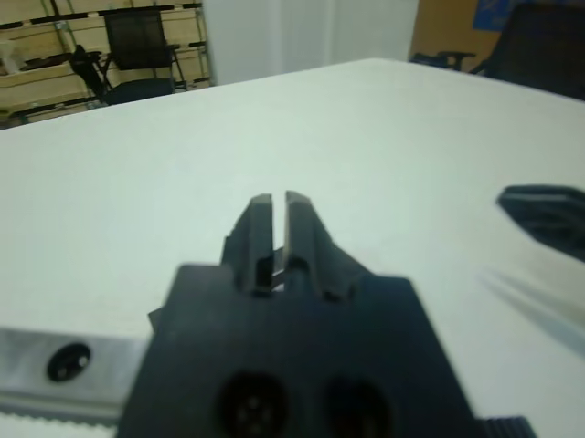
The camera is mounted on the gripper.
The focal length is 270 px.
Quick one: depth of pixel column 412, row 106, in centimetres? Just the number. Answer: 43.4
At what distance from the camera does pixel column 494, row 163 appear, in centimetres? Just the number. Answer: 28.5
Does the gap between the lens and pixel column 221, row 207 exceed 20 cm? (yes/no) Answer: Yes.
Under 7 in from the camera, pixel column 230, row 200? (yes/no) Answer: No.
